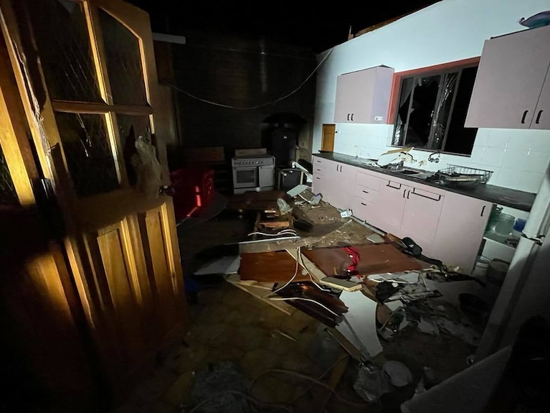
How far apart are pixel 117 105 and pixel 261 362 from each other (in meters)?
1.68

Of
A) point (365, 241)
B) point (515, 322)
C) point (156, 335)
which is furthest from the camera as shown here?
point (365, 241)

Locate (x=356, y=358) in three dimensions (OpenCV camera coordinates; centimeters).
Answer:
(54, 99, 154)

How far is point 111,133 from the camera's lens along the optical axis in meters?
1.15

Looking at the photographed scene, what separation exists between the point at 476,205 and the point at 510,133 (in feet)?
2.93

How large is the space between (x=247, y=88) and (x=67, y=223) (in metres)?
4.72

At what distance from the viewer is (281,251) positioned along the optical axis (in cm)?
282

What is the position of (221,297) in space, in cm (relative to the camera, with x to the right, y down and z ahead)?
(-47, 80, 216)

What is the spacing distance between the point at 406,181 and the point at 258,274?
1992 mm

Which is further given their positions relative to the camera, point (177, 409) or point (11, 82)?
point (177, 409)

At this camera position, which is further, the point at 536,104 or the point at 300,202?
the point at 300,202

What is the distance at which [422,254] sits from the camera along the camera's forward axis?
8.75 feet

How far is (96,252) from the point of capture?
111cm

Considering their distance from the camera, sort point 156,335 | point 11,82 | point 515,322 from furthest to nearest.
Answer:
1. point 156,335
2. point 515,322
3. point 11,82

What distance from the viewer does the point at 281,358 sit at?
1.61 m

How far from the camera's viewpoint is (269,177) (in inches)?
197

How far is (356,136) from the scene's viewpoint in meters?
4.29

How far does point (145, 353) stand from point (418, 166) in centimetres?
357

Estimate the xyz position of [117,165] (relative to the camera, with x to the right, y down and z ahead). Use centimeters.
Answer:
(-77, -20, 122)

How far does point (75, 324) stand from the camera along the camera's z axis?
111cm

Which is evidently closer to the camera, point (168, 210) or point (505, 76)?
point (168, 210)

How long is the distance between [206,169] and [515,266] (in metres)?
2.69

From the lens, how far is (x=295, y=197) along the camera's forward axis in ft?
15.6
